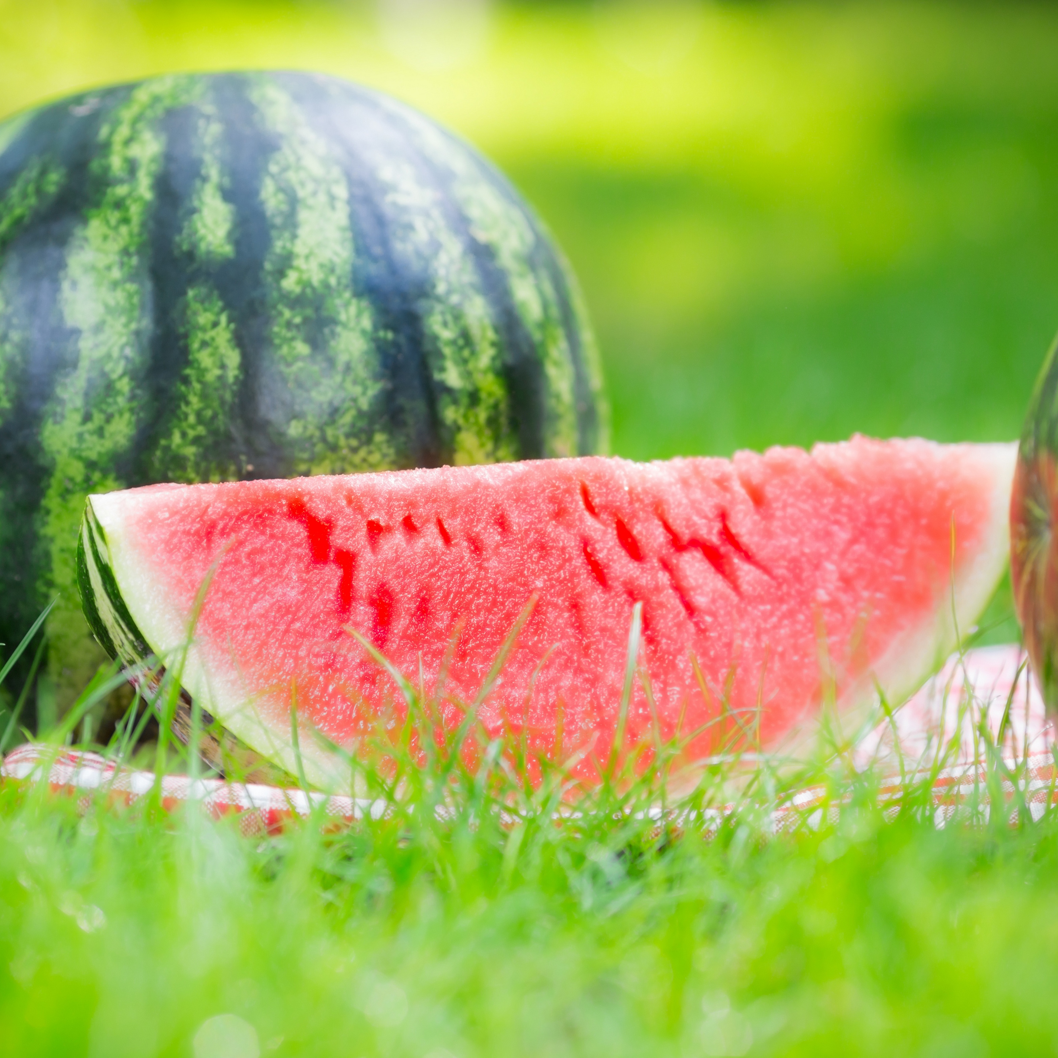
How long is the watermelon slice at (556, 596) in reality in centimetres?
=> 28.4 centimeters
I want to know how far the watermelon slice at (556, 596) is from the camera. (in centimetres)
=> 54.3 centimeters
